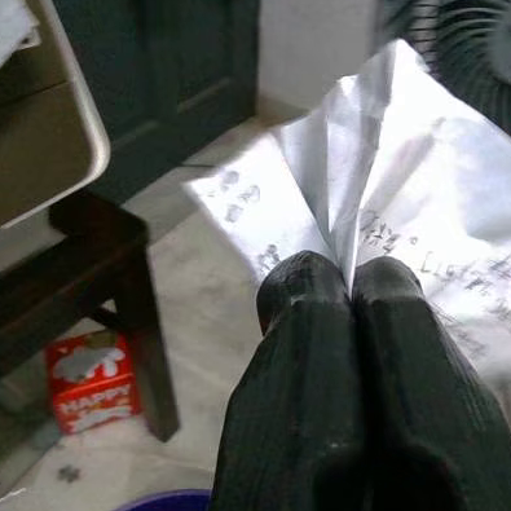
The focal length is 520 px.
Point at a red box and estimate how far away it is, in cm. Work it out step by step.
Location: (89, 366)
Edge pixels: (81, 337), (100, 424)
Span in the image = sqrt((100 - 81)^2 + (424 - 337)^2) = 89 px
Physical span: about 14.7 cm
Distance from the camera = focal length * physical span / span in the image = 520 * 14.7 / 89 = 85.9 cm
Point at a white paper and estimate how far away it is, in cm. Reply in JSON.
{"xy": [395, 170], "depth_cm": 11.7}
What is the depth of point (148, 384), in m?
0.765
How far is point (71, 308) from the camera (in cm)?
52.9
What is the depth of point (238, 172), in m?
0.122
